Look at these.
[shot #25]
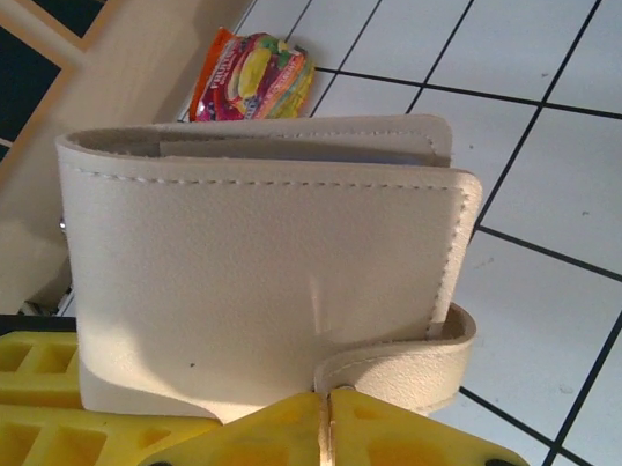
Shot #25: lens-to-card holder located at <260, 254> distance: 7.5 cm.
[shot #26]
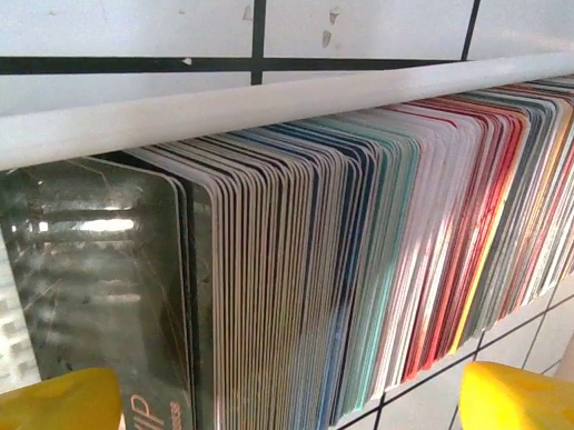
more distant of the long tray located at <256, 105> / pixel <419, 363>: Pixel <419, 363>.
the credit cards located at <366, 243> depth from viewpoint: 10.1 cm.
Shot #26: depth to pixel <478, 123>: 11.1 cm.
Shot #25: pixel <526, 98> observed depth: 32.7 cm.
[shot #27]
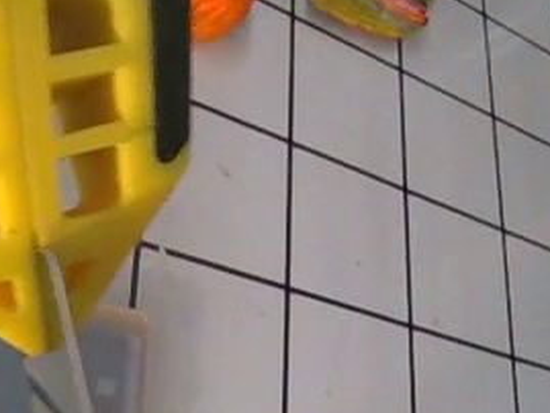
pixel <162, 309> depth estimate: 41.8 cm.
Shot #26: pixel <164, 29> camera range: 11.2 cm.
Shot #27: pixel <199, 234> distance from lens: 45.2 cm.
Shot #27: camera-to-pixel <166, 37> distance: 11.5 cm.
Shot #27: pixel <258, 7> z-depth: 55.2 cm.
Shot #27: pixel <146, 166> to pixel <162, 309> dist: 30.7 cm.
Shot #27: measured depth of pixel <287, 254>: 48.7 cm.
